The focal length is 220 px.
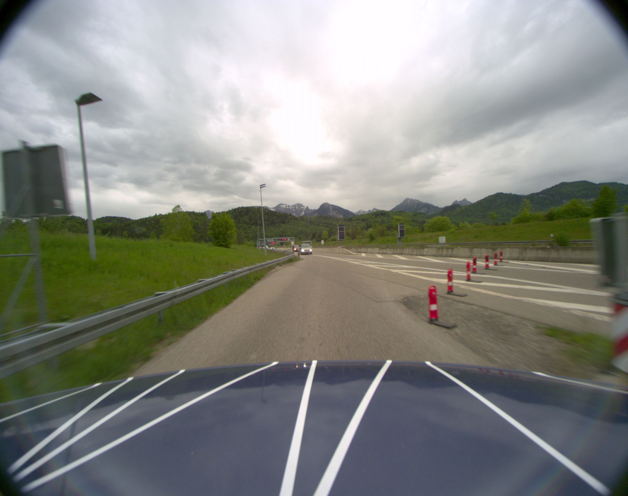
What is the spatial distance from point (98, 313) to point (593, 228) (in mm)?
47911

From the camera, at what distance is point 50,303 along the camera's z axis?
4.75 meters

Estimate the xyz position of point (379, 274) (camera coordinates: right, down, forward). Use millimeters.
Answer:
(3319, 1228, 11365)

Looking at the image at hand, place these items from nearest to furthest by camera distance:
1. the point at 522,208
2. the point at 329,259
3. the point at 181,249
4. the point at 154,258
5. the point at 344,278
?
the point at 344,278
the point at 154,258
the point at 181,249
the point at 329,259
the point at 522,208

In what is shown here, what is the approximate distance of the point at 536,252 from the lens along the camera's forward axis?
13779 millimetres

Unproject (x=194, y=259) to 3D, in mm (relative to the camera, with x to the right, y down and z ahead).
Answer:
(-7899, 563, 14429)

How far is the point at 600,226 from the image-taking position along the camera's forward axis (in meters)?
27.7

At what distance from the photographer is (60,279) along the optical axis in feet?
20.8

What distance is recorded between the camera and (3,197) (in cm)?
313

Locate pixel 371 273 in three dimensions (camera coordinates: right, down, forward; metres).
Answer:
(3.05, 1.22, 11.92)

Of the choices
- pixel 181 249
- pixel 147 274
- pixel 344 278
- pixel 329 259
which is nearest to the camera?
pixel 147 274

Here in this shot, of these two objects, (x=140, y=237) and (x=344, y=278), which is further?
(x=140, y=237)

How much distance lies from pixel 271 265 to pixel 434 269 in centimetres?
977

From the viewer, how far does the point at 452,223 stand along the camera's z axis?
2434 inches

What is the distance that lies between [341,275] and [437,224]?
62.3 meters

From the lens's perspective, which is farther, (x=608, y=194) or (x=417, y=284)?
(x=608, y=194)

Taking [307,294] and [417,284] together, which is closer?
[307,294]

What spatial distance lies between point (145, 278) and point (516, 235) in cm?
4687

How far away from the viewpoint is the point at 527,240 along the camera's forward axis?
102 feet

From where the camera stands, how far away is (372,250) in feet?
110

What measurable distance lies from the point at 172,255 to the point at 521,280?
18435 mm

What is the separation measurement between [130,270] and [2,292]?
10.7 feet

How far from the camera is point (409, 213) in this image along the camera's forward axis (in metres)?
73.2
